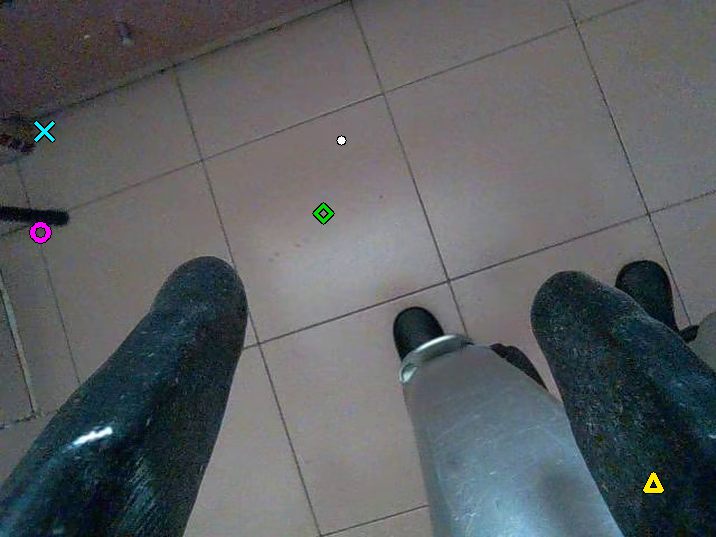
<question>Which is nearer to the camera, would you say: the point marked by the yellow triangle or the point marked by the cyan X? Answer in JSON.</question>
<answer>{"result": "point marked by the yellow triangle"}</answer>
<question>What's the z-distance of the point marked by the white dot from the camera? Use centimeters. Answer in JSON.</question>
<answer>{"result_cm": 65.6}</answer>
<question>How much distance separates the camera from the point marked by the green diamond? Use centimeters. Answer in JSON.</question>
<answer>{"result_cm": 65.6}</answer>
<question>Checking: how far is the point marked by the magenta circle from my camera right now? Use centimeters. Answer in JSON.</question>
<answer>{"result_cm": 69.1}</answer>
